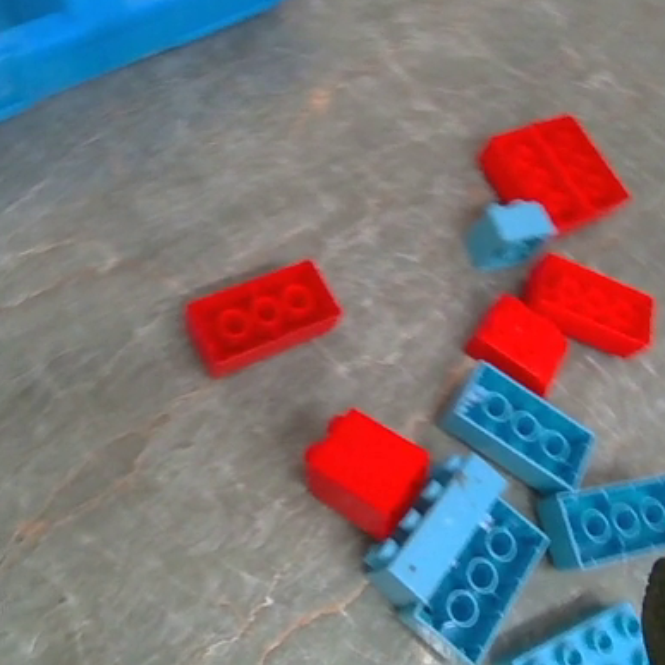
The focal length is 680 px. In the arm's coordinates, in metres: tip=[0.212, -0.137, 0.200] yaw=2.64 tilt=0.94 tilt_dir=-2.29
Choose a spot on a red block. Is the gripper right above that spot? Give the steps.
Red block: pixel (365, 469)
Going straight down, the gripper lands at: (192, 631)
Offset right in the image ≈ 0.060 m
Offset up in the image ≈ 0.057 m
Image right, in the arm's axes = (cos(yaw), sin(yaw)) = (cos(2.64), sin(2.64)) = (-0.877, 0.481)
Image up, in the arm's axes = (-sin(yaw), cos(yaw)) = (-0.481, -0.877)
Move = offset right × image right + offset up × image up = 0.060 × (-0.877, 0.481) + 0.057 × (-0.481, -0.877) = (-0.080, -0.021) m
New position = tip + move = (0.212, -0.137) + (-0.080, -0.021) = (0.132, -0.158) m
Distance to move = √((-0.080)² + (-0.021)²) = 0.083 m
Lined up (within 0.02 m)? 0.083 ≥ 0.02, so no
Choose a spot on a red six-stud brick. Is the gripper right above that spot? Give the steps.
Red six-stud brick: pixel (263, 315)
Going straight down, the gripper lands at: (192, 631)
Offset right in the image ≈ 0.022 m
Offset up in the image ≈ 0.131 m
Image right, in the arm's axes = (cos(yaw), sin(yaw)) = (cos(2.64), sin(2.64)) = (-0.877, 0.481)
Image up, in the arm's axes = (-sin(yaw), cos(yaw)) = (-0.481, -0.877)
Move = offset right × image right + offset up × image up = 0.022 × (-0.877, 0.481) + 0.131 × (-0.481, -0.877) = (-0.082, -0.104) m
New position = tip + move = (0.212, -0.137) + (-0.082, -0.104) = (0.130, -0.241) m
Distance to move = √((-0.082)² + (-0.104)²) = 0.132 m
Lined up (within 0.02 m)? 0.132 ≥ 0.02, so no
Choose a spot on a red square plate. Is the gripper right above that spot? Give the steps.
Red square plate: pixel (554, 172)
Going straight down, the gripper lands at: (192, 631)
Offset right in the image ≈ 0.183 m
Offset up in the image ≈ 0.236 m
Image right, in the arm's axes = (cos(yaw), sin(yaw)) = (cos(2.64), sin(2.64)) = (-0.877, 0.481)
Image up, in the arm's axes = (-sin(yaw), cos(yaw)) = (-0.481, -0.877)
Move = offset right × image right + offset up × image up = 0.183 × (-0.877, 0.481) + 0.236 × (-0.481, -0.877) = (-0.274, -0.119) m
New position = tip + move = (0.212, -0.137) + (-0.274, -0.119) = (-0.062, -0.256) m
Distance to move = √((-0.274)² + (-0.119)²) = 0.299 m
Lined up (within 0.02 m)? 0.299 ≥ 0.02, so no
